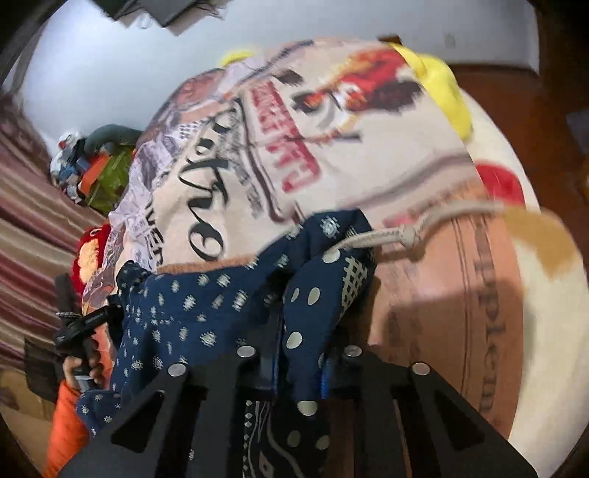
Give the pixel coordinates of the cream drawstring.
column 383, row 234

